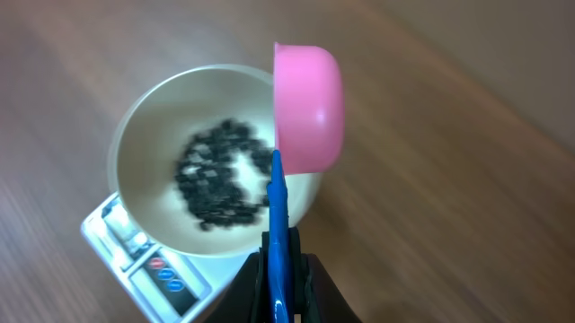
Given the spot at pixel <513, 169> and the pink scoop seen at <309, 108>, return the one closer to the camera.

The nearer one is the pink scoop seen at <309, 108>.

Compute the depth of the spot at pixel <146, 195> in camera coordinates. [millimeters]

I'd say 258 mm.

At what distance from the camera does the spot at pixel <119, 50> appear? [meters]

Approximately 0.39 m.

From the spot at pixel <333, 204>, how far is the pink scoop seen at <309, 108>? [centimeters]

Around 21 cm, point to point.

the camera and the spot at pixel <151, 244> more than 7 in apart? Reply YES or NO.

YES

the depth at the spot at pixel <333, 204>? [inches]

Around 13 in.

